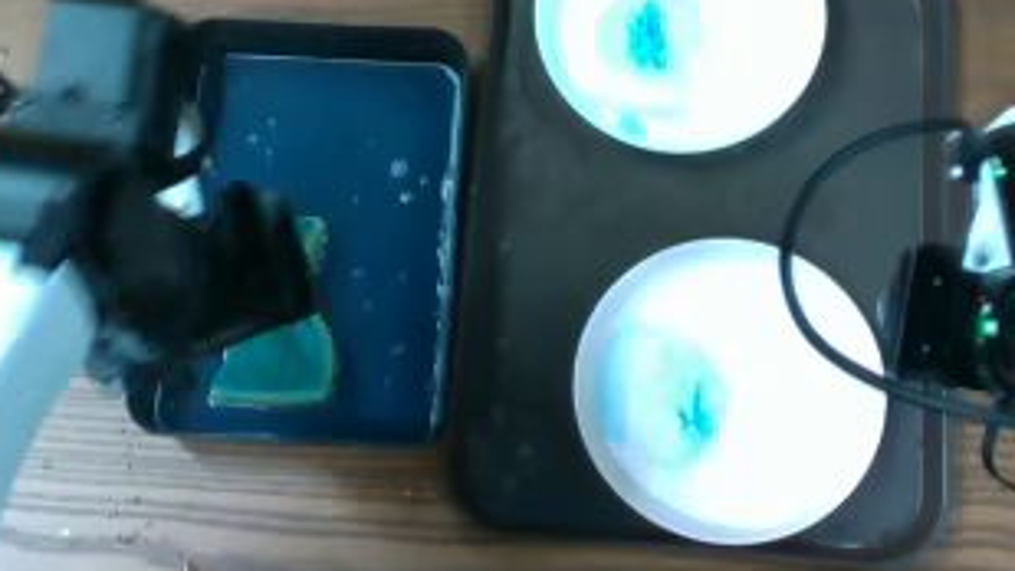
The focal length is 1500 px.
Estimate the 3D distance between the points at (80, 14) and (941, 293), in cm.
40.3
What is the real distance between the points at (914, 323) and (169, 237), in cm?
34.2
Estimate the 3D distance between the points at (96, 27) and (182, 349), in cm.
17.0
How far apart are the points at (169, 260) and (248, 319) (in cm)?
5.9
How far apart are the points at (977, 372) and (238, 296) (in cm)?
34.1
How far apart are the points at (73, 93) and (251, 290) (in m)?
0.139
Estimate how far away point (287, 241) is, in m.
0.696
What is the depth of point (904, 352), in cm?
70.4
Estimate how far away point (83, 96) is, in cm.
56.8
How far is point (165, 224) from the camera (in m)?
0.631
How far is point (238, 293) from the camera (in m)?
0.674
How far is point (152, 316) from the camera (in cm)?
63.2
